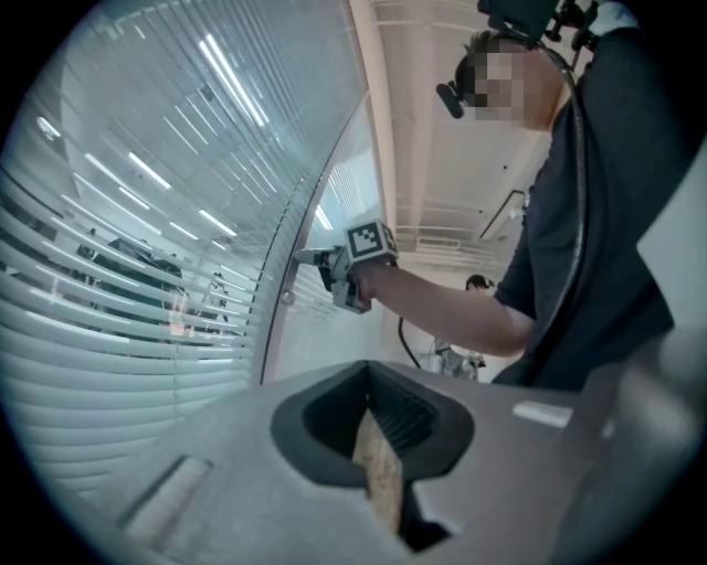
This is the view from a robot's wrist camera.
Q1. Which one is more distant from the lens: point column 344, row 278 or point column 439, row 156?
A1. point column 439, row 156

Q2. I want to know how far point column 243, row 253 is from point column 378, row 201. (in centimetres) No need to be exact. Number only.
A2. 145

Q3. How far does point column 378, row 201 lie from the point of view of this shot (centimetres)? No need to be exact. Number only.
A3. 147

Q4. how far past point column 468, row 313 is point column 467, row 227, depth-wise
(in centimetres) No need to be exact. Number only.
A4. 303

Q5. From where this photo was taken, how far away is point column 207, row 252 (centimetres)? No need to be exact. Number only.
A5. 20

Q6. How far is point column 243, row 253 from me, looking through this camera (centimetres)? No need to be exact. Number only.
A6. 26

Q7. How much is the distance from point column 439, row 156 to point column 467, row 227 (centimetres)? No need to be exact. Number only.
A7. 187

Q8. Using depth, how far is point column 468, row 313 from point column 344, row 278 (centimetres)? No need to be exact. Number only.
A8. 21

